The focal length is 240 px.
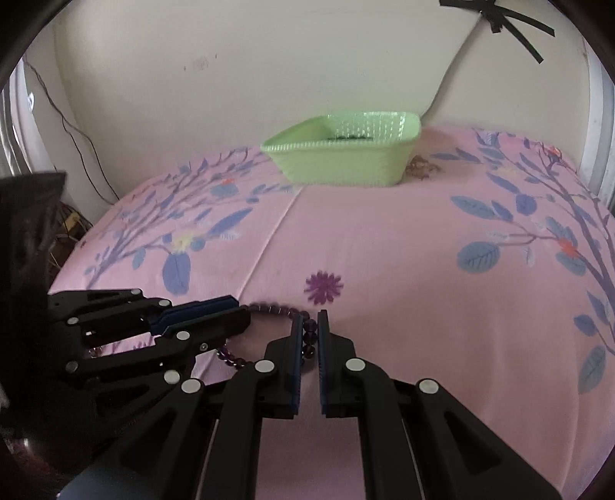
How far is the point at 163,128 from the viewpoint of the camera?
1.324ft

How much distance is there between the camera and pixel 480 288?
0.12m

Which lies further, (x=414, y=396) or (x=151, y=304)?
(x=151, y=304)

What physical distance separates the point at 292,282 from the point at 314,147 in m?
0.13

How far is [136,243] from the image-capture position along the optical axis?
275 millimetres

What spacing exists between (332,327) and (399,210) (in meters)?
0.12

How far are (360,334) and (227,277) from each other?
0.11 m

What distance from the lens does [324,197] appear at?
0.750ft

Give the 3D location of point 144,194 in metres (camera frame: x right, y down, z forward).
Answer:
(-0.396, -0.164, 0.450)

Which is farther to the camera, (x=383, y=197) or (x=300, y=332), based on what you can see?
(x=383, y=197)

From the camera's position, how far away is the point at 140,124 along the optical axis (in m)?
0.39

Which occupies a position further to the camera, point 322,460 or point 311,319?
point 311,319

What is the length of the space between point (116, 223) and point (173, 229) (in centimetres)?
27.1

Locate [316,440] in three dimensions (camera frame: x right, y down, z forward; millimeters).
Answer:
(4, 85, 90)

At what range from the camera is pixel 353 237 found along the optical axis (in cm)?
17.9

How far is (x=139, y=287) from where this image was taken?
0.20 meters

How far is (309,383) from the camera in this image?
4.39 inches
